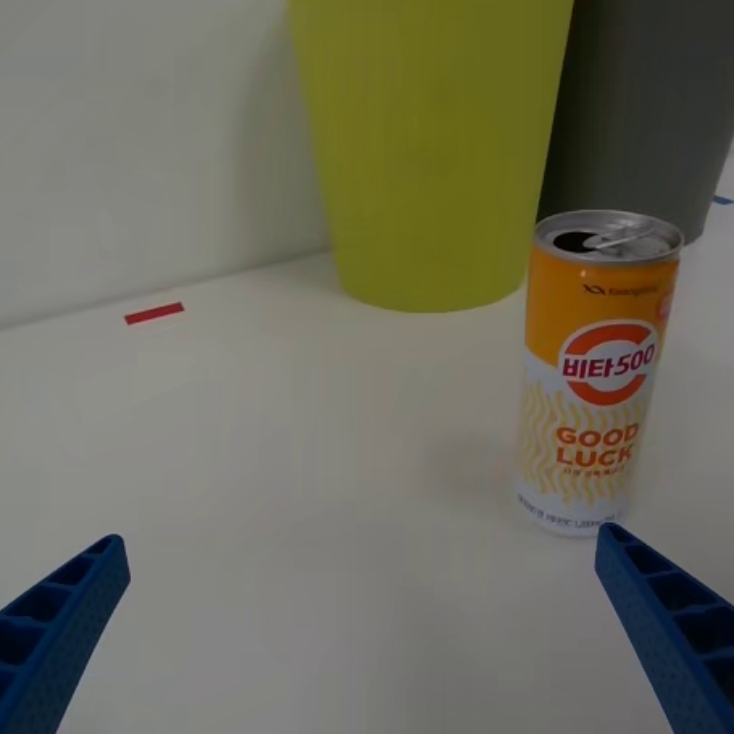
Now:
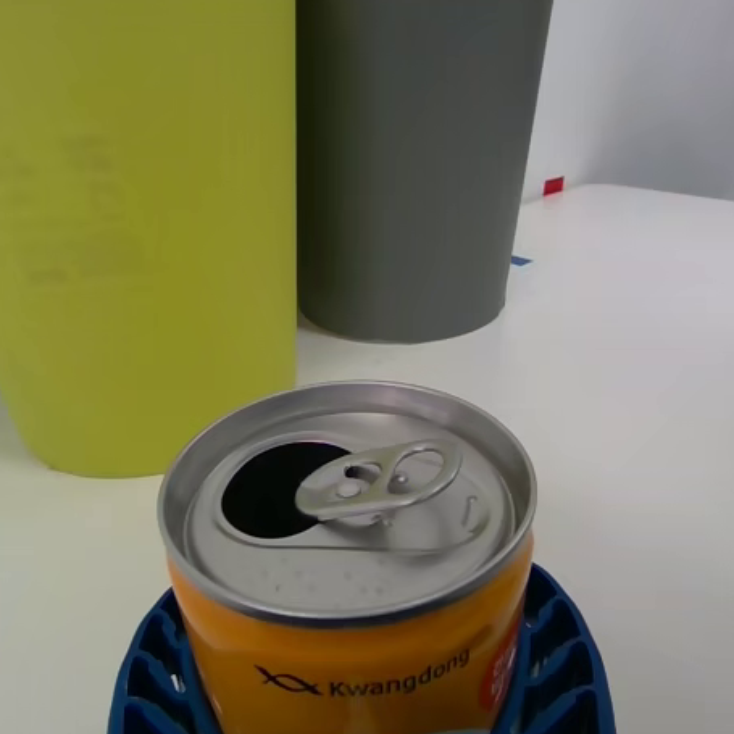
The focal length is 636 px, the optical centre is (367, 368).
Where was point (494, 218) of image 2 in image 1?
[704, 158]
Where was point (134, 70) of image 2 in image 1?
[477, 44]
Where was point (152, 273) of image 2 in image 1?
[458, 174]
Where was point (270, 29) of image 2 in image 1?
[559, 14]
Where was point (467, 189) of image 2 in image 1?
[684, 132]
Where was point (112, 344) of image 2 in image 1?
[424, 219]
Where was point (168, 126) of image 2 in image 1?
[488, 79]
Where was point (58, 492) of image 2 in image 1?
[370, 315]
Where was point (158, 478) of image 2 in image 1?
[432, 315]
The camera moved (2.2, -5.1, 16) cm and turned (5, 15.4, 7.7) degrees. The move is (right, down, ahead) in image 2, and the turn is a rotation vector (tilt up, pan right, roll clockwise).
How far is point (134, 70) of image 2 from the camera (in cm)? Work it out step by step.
Same point in image 1: (477, 44)
Lens distortion: small
With the camera's turn undone = (477, 44) rotated by (-5, -15.4, -7.7) degrees = (265, 112)
Disparity in x = 265 - 134 = 131 px
Pixels from centre = 265 - 367 = -102 px
Depth = (focal length * move right - pixels from centre * move ahead) / disparity = (636 * 2.2 - (-102) * 16) / 131 = (1399.2 - (-1632)) / 131 = 3031.2 / 131 = 23.1 cm
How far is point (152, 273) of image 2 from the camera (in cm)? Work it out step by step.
Same point in image 1: (458, 174)
Lens distortion: small
With the camera's turn undone = (458, 174) rotated by (-5, -15.4, -7.7) degrees = (264, 234)
Disparity in x = 264 - 152 = 112 px
Pixels from centre = 264 - 367 = -103 px
Depth = (focal length * move right - pixels from centre * move ahead) / disparity = (636 * 2.2 - (-103) * 16) / 112 = (1399.2 - (-1648)) / 112 = 3047.2 / 112 = 27.2 cm
